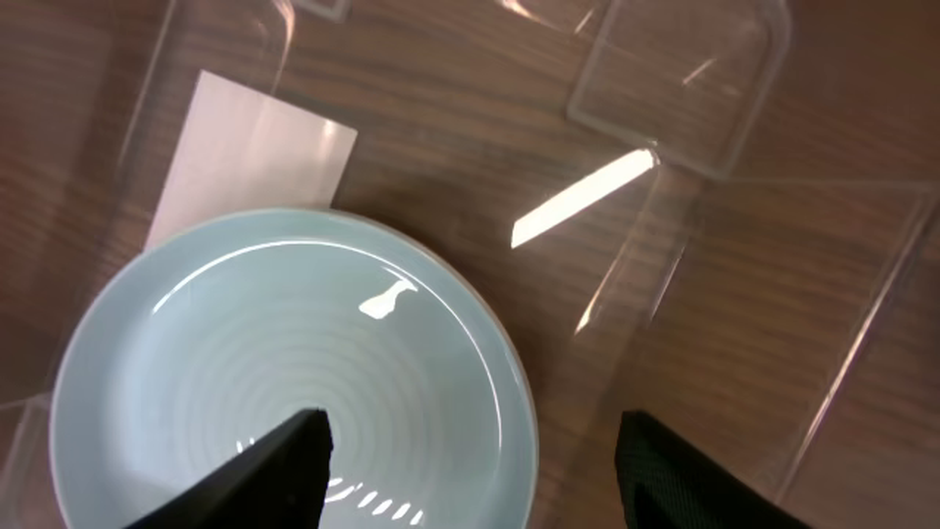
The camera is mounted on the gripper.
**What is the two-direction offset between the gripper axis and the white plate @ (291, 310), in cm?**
Left: 7.1 cm, then down: 2.6 cm

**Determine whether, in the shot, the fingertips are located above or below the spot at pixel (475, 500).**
Above

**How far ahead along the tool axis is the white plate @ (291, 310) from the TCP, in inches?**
Approximately 3.7 in

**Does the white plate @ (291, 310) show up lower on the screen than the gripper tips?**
No

